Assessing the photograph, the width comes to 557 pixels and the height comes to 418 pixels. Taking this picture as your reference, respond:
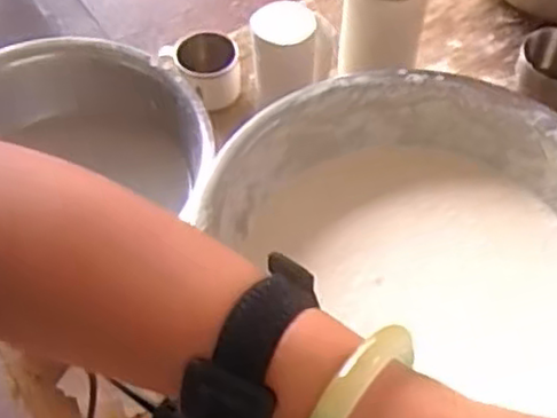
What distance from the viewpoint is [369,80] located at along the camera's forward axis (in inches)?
28.12

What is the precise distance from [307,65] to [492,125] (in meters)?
0.187

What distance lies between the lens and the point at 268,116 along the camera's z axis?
690 millimetres

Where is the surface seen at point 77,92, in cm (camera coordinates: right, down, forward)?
(-18.9, -11.0, 74.4)

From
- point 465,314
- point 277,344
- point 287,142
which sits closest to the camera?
point 277,344

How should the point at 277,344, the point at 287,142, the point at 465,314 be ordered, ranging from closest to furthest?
1. the point at 277,344
2. the point at 465,314
3. the point at 287,142

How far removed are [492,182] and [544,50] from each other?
0.565 feet

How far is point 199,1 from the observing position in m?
1.798

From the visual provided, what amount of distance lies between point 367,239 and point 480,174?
0.130m

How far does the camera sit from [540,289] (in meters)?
0.640

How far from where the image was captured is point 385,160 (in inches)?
28.85

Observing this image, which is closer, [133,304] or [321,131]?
[133,304]

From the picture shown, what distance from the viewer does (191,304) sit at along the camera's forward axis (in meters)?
0.288

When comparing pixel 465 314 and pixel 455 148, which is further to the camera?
pixel 455 148

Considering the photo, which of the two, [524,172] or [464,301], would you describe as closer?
[464,301]

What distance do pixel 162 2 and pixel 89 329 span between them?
5.300 feet

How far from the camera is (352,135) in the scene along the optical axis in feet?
2.395

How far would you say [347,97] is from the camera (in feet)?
2.342

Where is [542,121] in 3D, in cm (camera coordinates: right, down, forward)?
(23.3, -7.7, 68.5)

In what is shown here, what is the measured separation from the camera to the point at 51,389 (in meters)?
0.662

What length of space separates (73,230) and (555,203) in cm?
52.0

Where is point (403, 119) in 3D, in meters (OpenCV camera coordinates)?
(0.118, -0.084, 0.730)

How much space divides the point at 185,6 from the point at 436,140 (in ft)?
3.966
